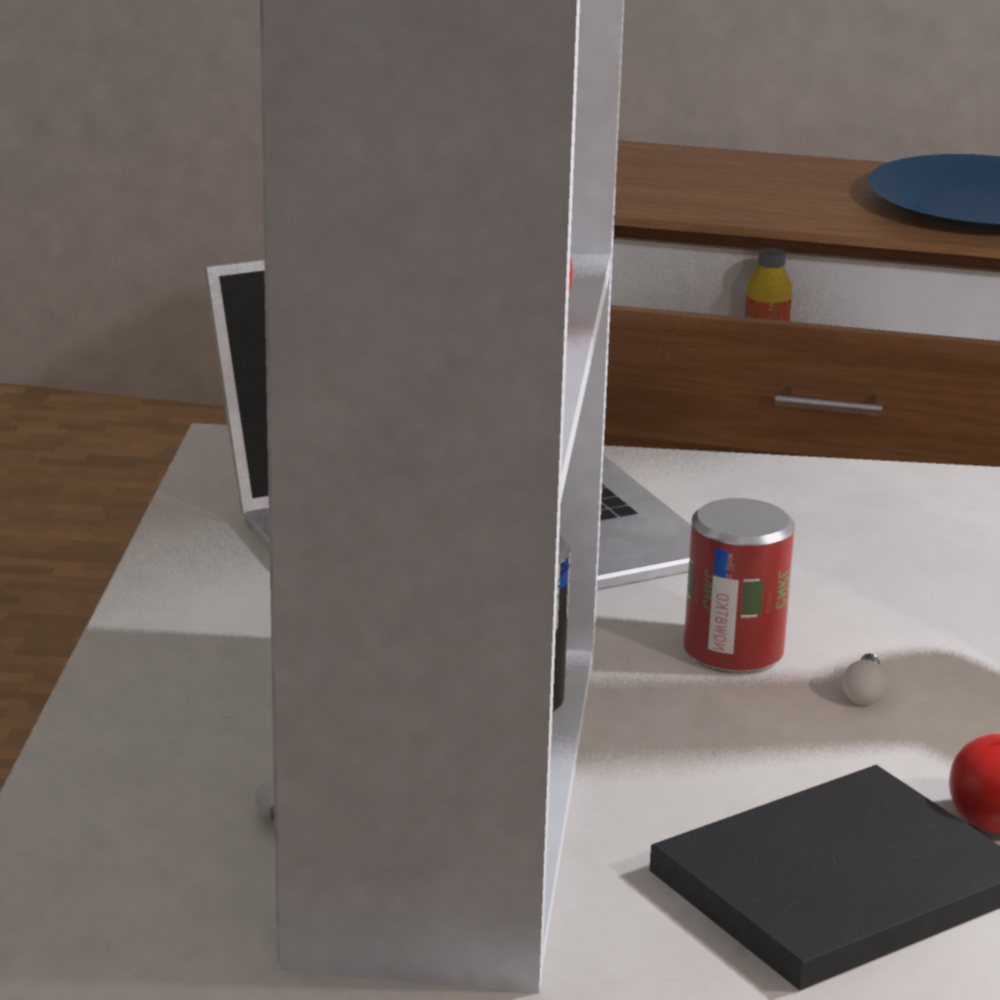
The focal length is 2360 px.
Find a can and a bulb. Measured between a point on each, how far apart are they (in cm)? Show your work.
Can: pixel (738, 585), depth: about 167.4 cm
Bulb: pixel (865, 680), depth: about 165.2 cm
Difference across the image: about 10.9 cm
Depth difference = 167.4 - 165.2 = 2.2 cm
Straight-line distance = sqrt(difference across the image^2 + depth difference^2) = sqrt(10.9^2 + 2.2^2) = 11.1 cm
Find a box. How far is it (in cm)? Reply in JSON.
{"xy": [834, 874], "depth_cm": 143.6}
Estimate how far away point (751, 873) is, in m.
1.435
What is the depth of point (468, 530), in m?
1.238
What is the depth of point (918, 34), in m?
3.561
